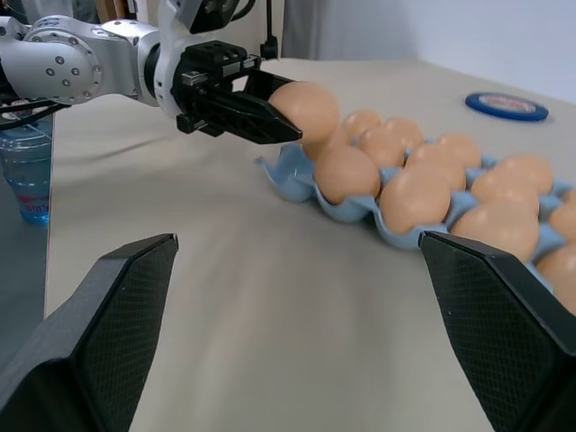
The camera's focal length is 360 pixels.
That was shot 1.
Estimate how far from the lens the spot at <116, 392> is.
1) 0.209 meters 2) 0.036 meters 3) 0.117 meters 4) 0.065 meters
4
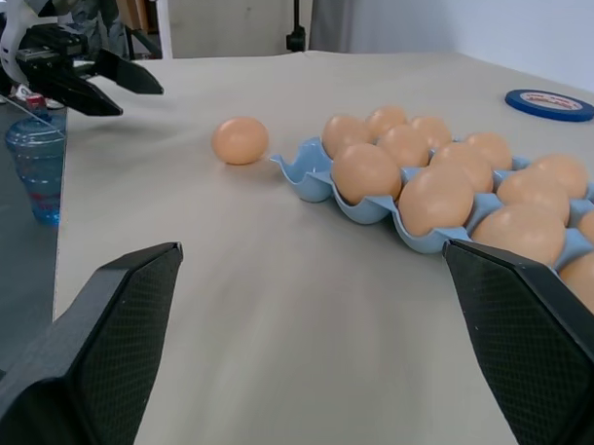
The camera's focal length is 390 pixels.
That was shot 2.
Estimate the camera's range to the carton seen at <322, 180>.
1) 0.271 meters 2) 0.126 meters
1
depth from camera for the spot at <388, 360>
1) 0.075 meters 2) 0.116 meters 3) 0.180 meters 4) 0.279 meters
3
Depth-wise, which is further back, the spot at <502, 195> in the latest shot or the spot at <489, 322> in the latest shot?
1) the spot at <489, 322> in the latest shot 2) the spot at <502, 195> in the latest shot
2
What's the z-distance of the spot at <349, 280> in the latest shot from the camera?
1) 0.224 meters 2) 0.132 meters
1
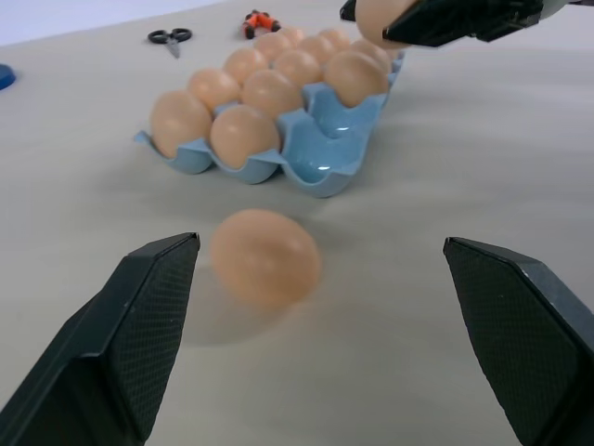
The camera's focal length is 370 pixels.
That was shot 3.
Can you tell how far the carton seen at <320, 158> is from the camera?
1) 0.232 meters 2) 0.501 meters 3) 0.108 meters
1
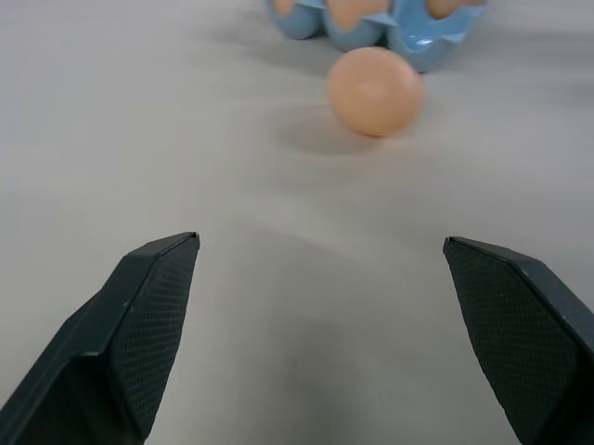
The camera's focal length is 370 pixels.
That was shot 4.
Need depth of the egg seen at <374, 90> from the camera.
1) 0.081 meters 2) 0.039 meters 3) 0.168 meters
3
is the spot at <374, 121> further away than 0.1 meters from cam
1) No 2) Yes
2
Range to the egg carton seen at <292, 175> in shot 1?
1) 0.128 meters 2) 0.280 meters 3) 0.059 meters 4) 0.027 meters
2
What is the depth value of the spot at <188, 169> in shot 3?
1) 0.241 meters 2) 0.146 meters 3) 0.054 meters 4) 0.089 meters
1
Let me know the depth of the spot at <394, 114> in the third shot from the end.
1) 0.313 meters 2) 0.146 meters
1
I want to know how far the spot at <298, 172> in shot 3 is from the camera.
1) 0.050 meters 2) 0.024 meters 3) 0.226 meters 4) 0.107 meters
3
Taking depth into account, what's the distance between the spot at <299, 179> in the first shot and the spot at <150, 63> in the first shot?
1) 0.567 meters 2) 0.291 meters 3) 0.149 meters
3
